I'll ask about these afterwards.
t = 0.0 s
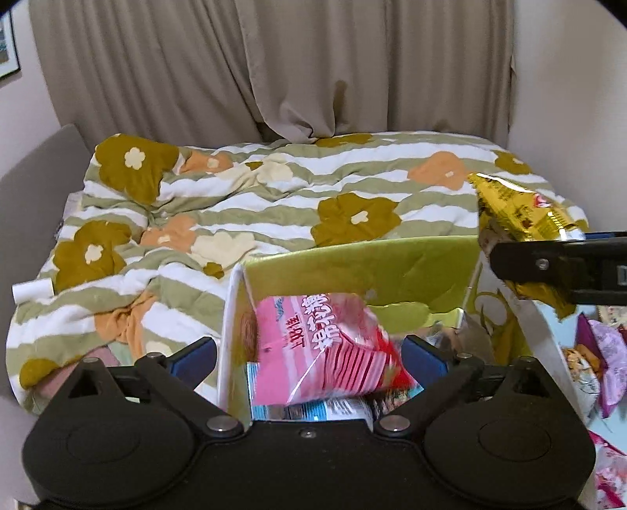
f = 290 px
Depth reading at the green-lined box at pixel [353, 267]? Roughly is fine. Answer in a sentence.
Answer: It's 263 mm away.
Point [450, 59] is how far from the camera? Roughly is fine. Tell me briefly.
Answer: Around 913 mm.
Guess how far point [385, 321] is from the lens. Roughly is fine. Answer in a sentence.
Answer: I'd estimate 303 mm.
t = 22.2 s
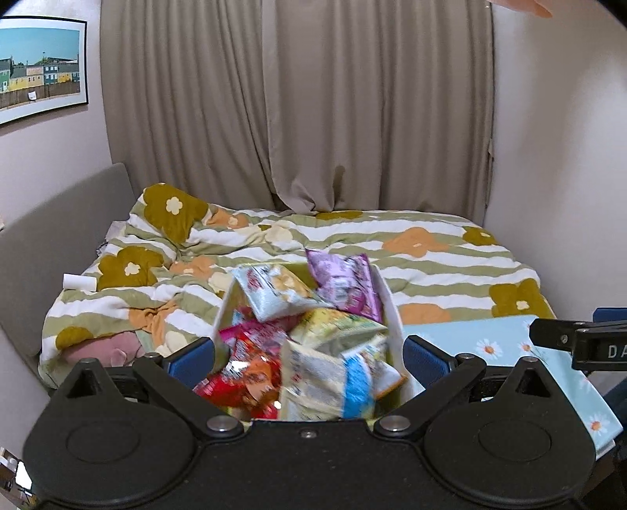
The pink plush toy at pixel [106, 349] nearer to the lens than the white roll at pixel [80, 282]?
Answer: yes
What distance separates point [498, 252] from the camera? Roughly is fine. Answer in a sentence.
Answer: It's 1084 mm away.
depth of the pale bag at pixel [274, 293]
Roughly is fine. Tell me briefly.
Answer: Roughly 364 mm.
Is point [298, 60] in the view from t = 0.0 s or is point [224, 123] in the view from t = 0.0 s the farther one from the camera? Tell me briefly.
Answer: Probably point [224, 123] in the view from t = 0.0 s.
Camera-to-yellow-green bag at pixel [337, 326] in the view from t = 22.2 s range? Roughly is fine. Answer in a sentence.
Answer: The camera is 342 mm from the yellow-green bag at pixel [337, 326] in the view from t = 22.2 s.
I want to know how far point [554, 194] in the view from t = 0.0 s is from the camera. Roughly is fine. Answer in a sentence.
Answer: That's 751 mm.
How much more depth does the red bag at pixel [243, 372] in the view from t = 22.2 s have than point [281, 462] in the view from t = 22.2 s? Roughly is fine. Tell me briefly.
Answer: by 251 mm
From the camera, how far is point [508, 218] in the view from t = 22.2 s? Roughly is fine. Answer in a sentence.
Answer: It's about 1254 mm away.
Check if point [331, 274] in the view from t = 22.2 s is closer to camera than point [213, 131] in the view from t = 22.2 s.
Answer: yes
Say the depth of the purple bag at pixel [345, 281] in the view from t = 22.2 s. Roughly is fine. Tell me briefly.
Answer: About 419 mm.
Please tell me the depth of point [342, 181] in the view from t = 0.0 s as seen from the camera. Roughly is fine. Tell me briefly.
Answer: Approximately 885 mm.
